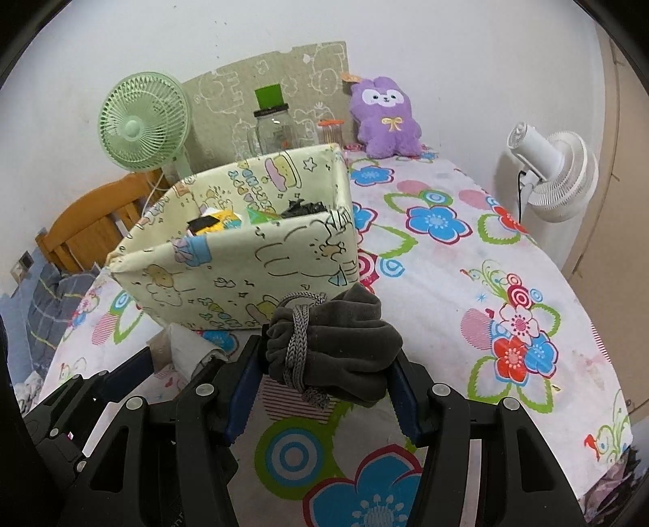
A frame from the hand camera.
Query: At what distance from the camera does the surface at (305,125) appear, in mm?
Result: About 533 mm.
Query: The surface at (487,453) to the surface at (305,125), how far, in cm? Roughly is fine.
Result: Roughly 65 cm in a straight line.
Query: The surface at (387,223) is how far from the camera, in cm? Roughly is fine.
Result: Close to 28 cm.
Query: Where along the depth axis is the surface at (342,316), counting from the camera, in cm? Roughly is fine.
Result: It's 10 cm away.
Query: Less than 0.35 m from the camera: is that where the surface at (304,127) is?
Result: no
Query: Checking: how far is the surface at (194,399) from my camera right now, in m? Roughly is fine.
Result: Around 0.07 m.
